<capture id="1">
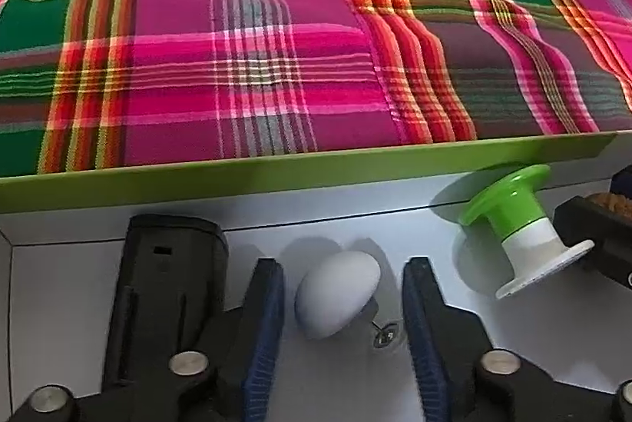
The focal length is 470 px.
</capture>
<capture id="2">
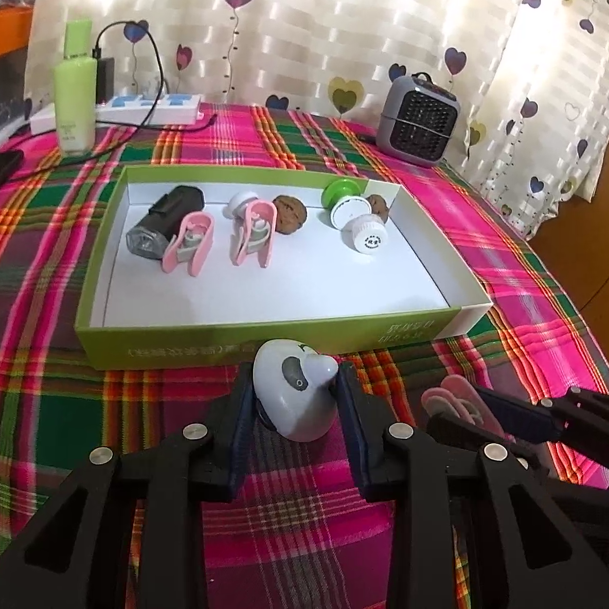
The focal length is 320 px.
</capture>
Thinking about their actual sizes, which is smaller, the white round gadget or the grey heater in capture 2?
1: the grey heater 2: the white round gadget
2
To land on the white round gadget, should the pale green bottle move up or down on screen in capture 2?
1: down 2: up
1
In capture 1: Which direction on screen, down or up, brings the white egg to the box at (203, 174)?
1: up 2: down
1
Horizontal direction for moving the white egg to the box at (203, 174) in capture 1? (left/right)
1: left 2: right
1
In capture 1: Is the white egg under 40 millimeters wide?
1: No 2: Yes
2
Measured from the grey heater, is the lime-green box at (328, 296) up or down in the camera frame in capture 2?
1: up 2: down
2
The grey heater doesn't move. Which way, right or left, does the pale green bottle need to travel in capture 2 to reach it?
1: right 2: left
1
